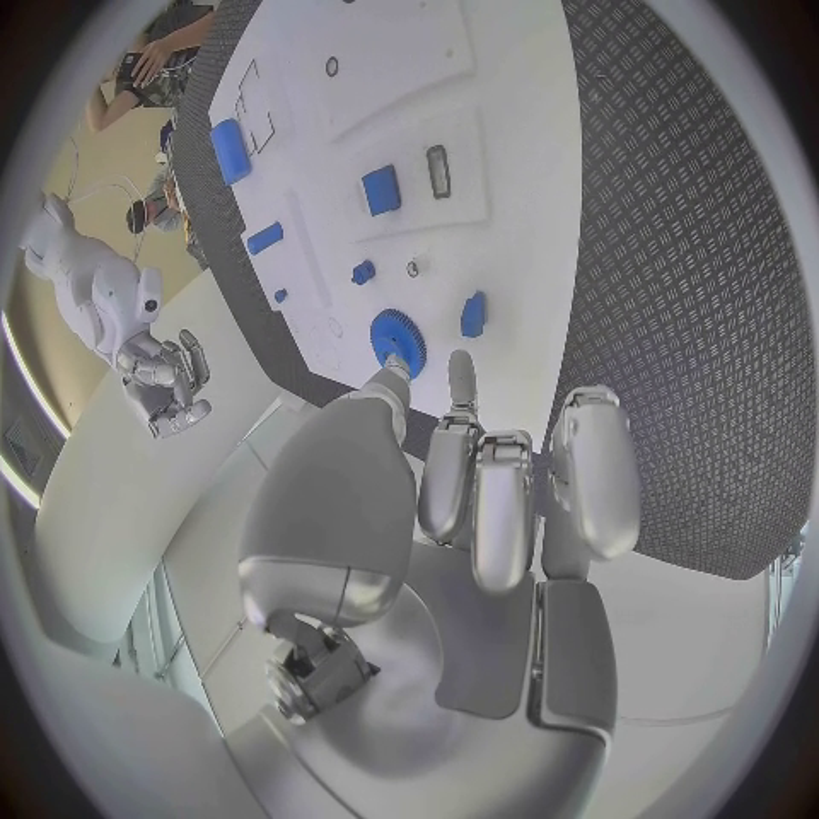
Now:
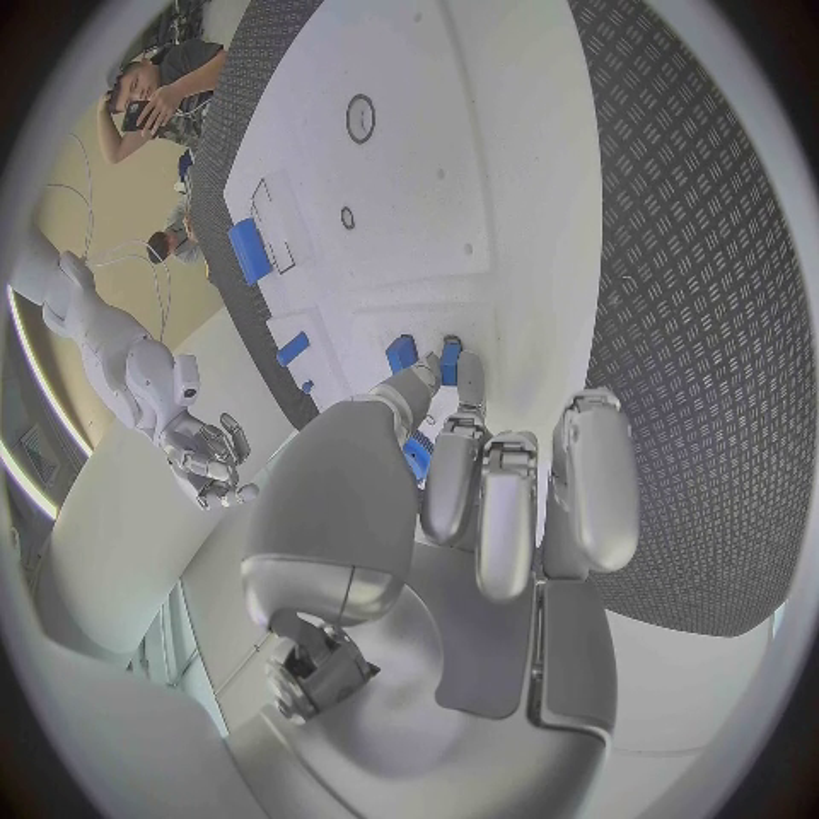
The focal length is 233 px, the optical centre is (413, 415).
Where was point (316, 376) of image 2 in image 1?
[290, 281]
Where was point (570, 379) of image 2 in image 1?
[569, 175]
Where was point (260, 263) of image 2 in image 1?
[238, 158]
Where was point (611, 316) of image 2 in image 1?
[600, 112]
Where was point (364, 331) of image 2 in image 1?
[340, 188]
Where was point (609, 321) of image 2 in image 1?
[599, 117]
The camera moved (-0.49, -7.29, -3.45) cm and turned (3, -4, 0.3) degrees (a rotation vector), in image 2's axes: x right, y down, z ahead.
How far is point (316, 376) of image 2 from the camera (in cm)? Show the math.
Same point in image 1: (290, 281)
Lens distortion: too large to triangulate
Depth by eye ≈ 28.3 cm
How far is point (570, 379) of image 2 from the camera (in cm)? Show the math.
Same point in image 1: (569, 175)
Lens distortion: too large to triangulate
Depth by eye ≈ 10.7 cm
